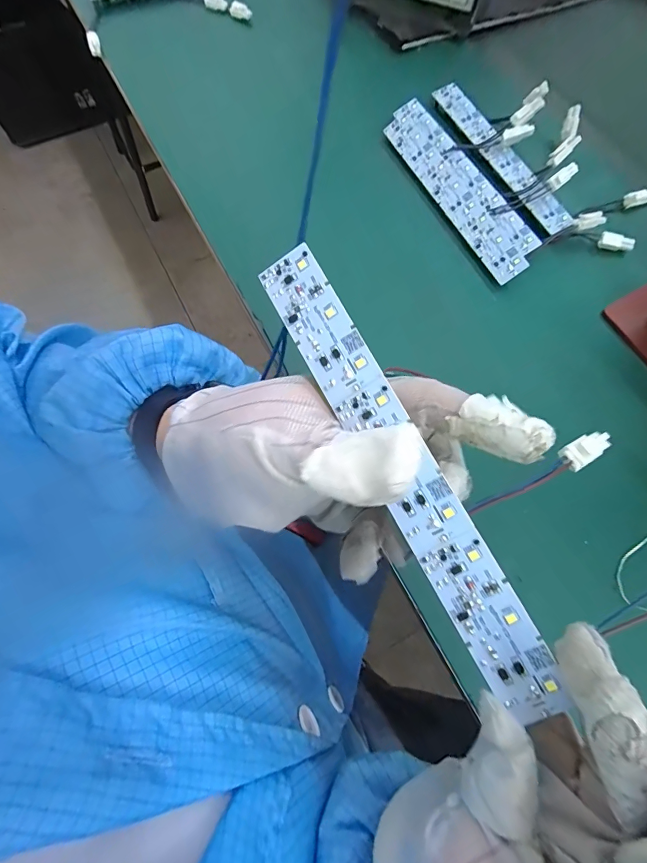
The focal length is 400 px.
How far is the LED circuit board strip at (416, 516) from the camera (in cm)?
15.0
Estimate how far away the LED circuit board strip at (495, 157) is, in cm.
35.8
